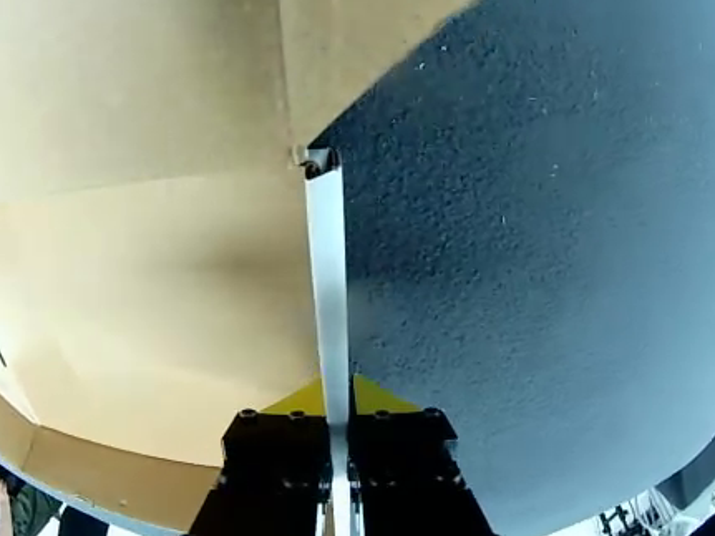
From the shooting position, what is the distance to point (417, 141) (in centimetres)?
8.5

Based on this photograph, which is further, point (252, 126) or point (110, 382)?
point (110, 382)

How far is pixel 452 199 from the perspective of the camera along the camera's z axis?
9.1 cm

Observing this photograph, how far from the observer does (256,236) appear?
9.1 centimetres

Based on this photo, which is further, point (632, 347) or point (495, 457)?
point (495, 457)

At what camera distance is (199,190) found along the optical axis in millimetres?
85

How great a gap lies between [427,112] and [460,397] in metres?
0.10

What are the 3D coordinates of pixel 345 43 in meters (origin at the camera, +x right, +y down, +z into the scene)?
(-0.002, -0.053, 0.070)

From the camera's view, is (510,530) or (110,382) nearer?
(110,382)

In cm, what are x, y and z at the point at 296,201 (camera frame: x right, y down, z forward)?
(-1.6, -1.7, 8.8)

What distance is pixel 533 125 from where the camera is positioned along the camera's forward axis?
0.08 metres

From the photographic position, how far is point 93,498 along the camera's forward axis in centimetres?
10.0

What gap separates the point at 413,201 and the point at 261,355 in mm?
66

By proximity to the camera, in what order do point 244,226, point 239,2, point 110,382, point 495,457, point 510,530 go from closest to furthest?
point 239,2, point 244,226, point 110,382, point 495,457, point 510,530

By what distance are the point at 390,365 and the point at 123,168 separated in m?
0.10

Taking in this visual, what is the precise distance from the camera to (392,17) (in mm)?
70

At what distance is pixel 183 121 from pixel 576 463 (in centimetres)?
24.6

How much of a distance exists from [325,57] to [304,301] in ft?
0.22

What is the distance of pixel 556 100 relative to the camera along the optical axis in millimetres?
79

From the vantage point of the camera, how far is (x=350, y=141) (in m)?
0.09

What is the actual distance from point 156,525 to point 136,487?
23mm

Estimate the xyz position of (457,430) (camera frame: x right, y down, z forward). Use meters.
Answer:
(0.041, 0.067, 0.129)

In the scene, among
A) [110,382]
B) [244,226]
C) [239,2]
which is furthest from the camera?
[110,382]
